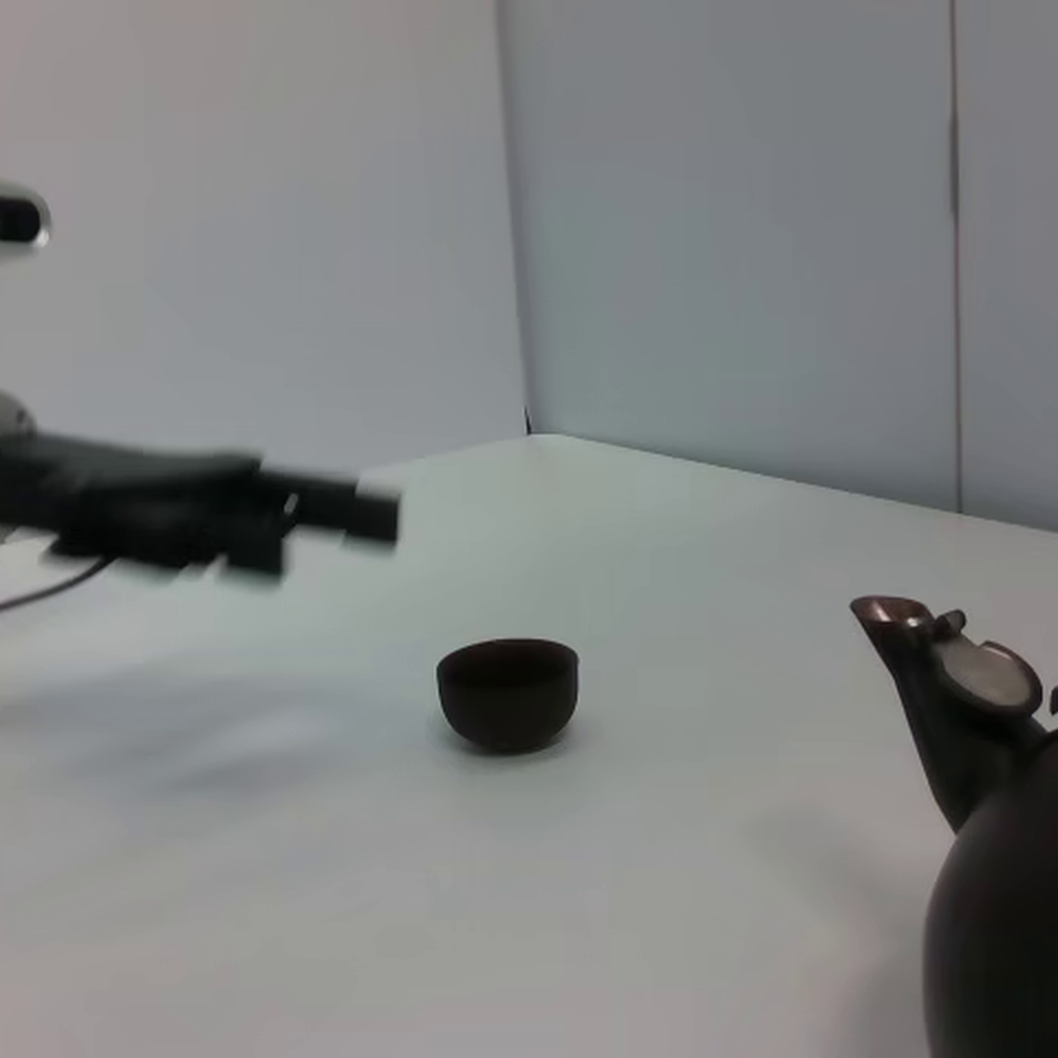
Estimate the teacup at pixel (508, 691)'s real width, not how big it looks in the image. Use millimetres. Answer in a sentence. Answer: Edge to edge, the teacup at pixel (508, 691) spans 48 mm.
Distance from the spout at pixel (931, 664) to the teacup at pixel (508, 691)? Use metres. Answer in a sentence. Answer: A straight line from the teacup at pixel (508, 691) to the spout at pixel (931, 664) would be 0.186 m long.
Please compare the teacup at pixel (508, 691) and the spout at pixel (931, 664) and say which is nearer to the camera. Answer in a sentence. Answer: Comparing the teacup at pixel (508, 691) and the spout at pixel (931, 664), the smaller distance from the camera belongs to the spout.
